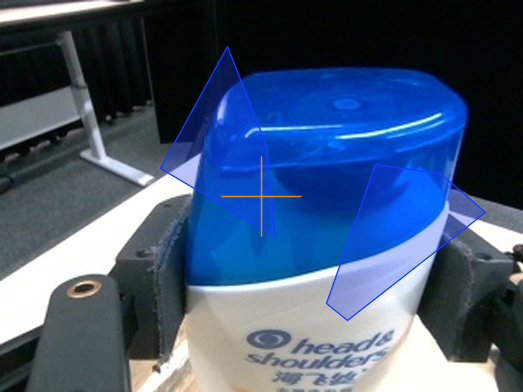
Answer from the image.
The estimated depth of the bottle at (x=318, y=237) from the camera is 2.5 in.
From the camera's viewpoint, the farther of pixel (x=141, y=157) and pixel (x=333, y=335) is pixel (x=141, y=157).
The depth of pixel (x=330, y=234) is 2.5 in.
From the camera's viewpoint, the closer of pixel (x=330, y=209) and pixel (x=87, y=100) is pixel (x=330, y=209).
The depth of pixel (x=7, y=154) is 70.4 in.
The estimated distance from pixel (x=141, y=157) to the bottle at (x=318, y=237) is 74.7 in.
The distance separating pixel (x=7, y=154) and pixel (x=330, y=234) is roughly 85.4 in.
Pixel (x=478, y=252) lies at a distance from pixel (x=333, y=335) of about 1.3 in.
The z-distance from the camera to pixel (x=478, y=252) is 2.8 in.
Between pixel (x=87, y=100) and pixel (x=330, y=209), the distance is 69.8 in.
